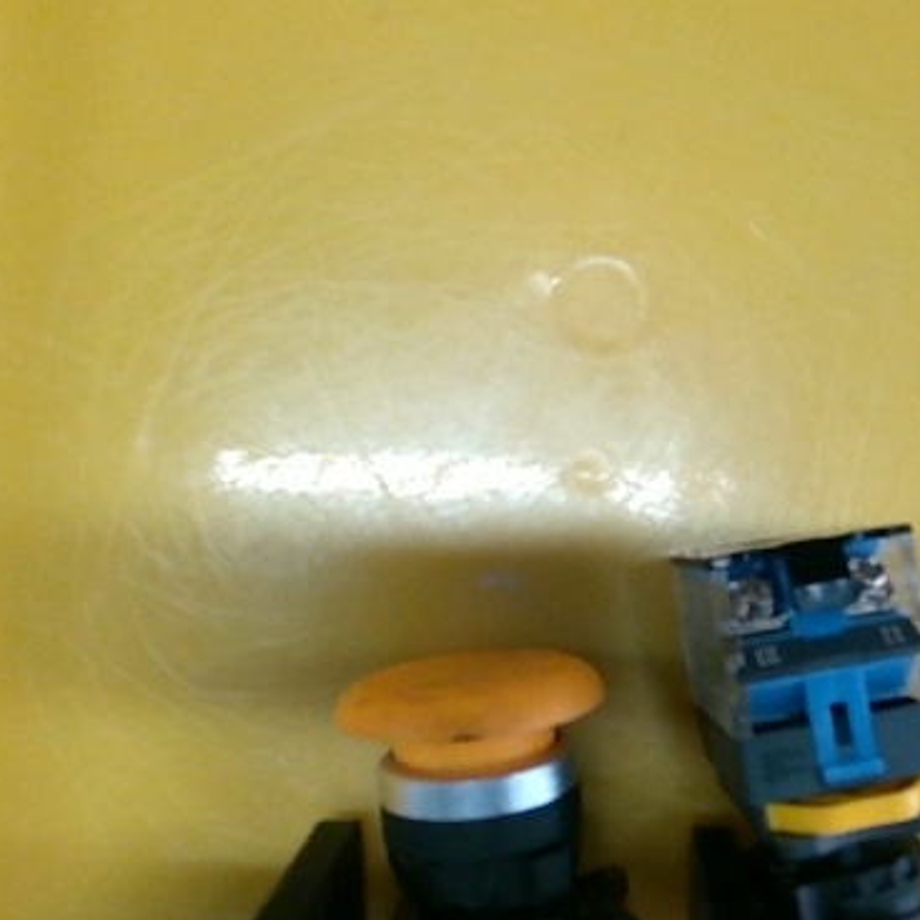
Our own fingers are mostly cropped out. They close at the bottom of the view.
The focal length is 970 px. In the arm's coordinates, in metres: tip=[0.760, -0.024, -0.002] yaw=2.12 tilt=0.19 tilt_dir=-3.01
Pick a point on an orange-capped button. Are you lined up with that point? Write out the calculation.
Orange-capped button: at (470, 785)
Spot straight below the gripper: (531, 878)
Gap right in the image ≈ -0.009 m
Gap up in the image ≈ 0.023 m
Image right, in the arm's axes = (cos(yaw), sin(yaw)) = (cos(2.12), sin(2.12)) = (-0.522, 0.853)
Image up, in the arm's axes = (-sin(yaw), cos(yaw)) = (-0.853, -0.522)
Move = gap right * image right + gap up * image up = -0.009 * (-0.522, 0.853) + 0.023 * (-0.853, -0.522) = (-0.015, -0.020) m
Goal = tip + move = (0.760, -0.024) + (-0.015, -0.020) = (0.745, -0.044) m
Distance to move = sqrt((-0.015)^2 + (-0.020)^2) = 0.025 m
Lined up (within 0.02 m)? 0.025 >= 0.02, so no
